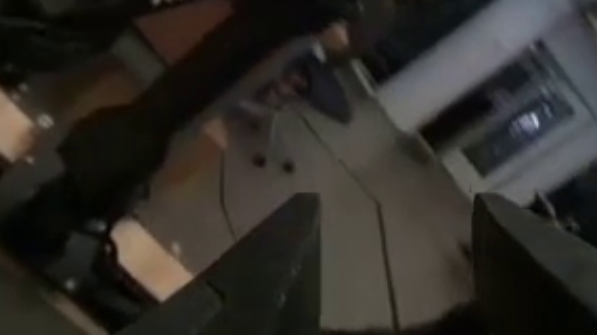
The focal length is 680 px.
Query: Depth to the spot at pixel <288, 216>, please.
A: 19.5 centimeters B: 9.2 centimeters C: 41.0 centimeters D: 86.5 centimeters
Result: B
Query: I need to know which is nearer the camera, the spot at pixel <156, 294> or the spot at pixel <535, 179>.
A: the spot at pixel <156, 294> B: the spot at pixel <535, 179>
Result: A
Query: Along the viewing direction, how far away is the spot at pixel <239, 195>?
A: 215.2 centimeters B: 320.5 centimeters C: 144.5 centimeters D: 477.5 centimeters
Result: B
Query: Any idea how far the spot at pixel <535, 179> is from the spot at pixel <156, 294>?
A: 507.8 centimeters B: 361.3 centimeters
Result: A
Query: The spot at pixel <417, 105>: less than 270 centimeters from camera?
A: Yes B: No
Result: B
